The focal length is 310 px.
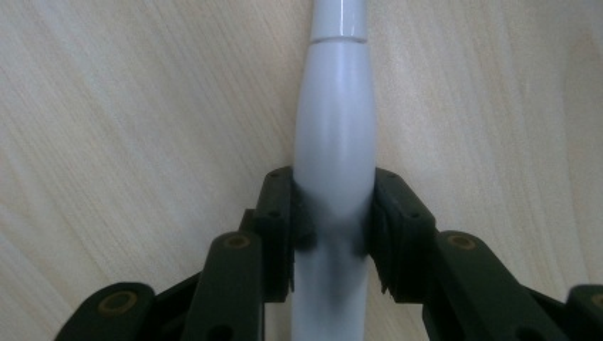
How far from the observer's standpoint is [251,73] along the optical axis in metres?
0.103

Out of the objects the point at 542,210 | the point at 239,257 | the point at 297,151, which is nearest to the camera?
the point at 239,257

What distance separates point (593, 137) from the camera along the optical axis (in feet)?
0.357

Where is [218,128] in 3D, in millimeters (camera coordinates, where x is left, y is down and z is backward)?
(29, -15, -108)

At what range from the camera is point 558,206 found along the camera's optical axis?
116 millimetres

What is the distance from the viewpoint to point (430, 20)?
0.099 meters

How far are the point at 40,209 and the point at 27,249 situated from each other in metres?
0.019

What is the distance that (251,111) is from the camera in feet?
0.348

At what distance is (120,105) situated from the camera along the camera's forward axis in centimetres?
10.5

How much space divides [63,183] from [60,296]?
4.9 centimetres

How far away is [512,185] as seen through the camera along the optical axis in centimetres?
11.3

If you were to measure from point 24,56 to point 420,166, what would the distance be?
139mm

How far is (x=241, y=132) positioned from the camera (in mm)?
108

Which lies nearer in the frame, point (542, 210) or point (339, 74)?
point (339, 74)

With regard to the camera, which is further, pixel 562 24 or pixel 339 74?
pixel 562 24

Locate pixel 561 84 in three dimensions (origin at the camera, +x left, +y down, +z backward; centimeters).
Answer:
(-8.8, -2.9, -10.4)

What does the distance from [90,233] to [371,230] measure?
106 millimetres

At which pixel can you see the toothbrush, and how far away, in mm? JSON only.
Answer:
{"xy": [334, 142], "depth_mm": 77}
